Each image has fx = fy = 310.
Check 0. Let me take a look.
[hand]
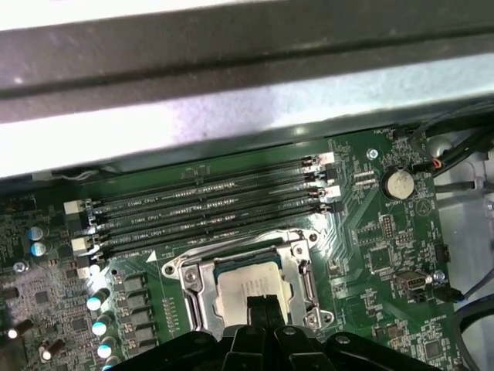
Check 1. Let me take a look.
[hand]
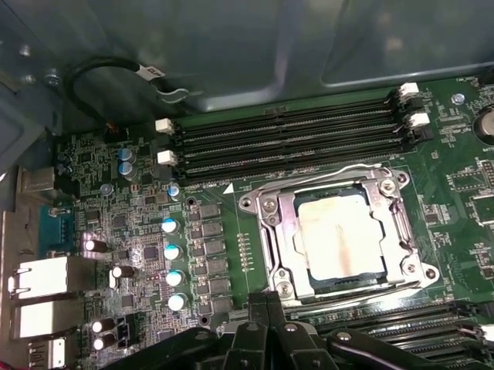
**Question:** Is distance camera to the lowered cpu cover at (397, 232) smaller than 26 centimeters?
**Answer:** yes

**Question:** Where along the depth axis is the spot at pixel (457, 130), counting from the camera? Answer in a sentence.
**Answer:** It's 19.1 centimeters away.

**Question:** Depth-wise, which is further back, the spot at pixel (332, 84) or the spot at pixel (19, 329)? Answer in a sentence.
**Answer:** The spot at pixel (332, 84) is deeper.

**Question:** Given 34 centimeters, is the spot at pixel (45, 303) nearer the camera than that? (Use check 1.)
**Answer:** yes

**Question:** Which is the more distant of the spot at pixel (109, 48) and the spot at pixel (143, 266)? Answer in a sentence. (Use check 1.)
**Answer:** The spot at pixel (143, 266) is the farther one.

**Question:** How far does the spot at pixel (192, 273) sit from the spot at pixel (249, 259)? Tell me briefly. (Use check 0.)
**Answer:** Straight line: 3.6 centimeters.

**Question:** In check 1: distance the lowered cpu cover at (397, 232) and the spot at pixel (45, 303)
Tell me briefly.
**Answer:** Around 18.1 centimeters, point to point.

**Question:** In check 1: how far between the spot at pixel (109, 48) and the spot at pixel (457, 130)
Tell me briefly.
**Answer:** Straight line: 20.5 centimeters.

